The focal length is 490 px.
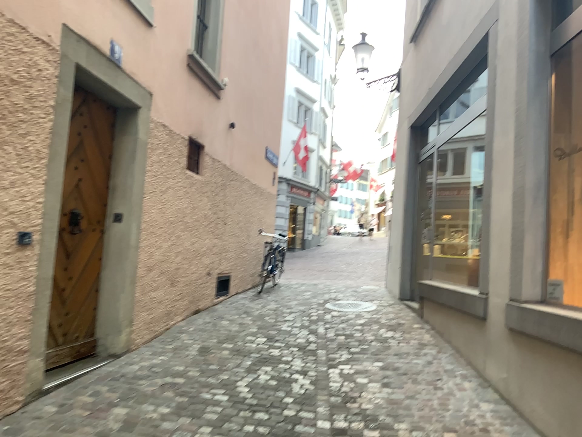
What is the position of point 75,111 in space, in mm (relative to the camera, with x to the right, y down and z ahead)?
(-1595, -808, 3662)

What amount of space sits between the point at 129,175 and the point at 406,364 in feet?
9.60

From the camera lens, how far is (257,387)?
357 centimetres

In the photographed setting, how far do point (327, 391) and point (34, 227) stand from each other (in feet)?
7.49

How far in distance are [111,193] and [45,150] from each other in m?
1.16

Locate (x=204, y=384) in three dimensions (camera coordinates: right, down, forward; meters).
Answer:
(-0.60, 1.21, 3.54)

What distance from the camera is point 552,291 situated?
3.22 metres

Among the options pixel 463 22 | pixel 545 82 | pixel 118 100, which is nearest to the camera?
pixel 545 82

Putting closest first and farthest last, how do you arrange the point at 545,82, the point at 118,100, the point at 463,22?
the point at 545,82 < the point at 118,100 < the point at 463,22

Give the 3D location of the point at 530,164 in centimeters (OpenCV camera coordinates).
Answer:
(169, -38, 337)

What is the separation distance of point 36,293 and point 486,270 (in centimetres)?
327

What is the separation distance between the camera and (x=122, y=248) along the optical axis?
13.5 feet

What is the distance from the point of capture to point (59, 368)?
3.60 meters

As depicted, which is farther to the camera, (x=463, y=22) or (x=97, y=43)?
(x=463, y=22)

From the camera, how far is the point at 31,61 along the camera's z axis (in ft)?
9.24

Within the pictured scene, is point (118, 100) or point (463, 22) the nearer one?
point (118, 100)

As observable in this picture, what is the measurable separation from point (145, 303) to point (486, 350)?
9.71 feet

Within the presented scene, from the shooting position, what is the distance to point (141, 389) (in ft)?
11.0

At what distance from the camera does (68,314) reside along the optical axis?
3.65 metres

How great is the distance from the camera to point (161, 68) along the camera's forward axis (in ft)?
15.1

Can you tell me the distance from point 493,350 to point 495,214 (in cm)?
102

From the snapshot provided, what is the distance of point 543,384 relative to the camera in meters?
2.87
